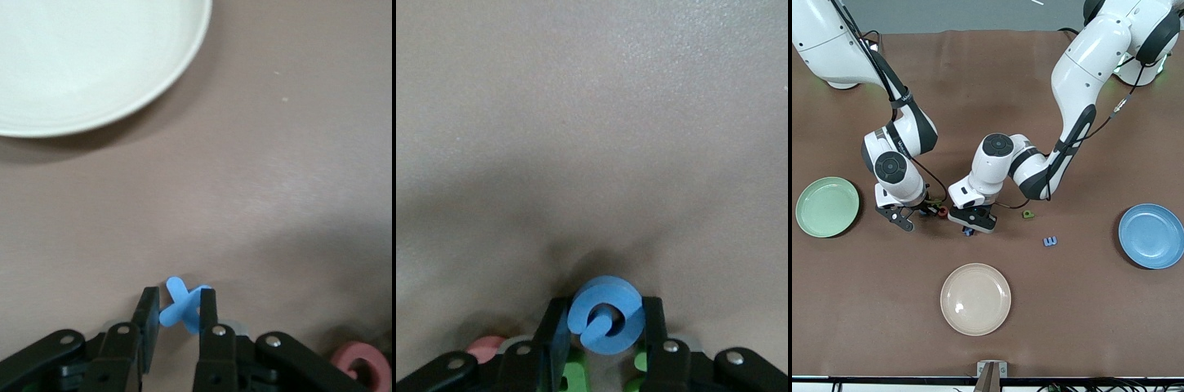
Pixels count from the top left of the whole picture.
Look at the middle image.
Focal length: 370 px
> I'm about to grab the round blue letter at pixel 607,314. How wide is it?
3.1 cm
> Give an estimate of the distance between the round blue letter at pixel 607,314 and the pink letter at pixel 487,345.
5.4 cm
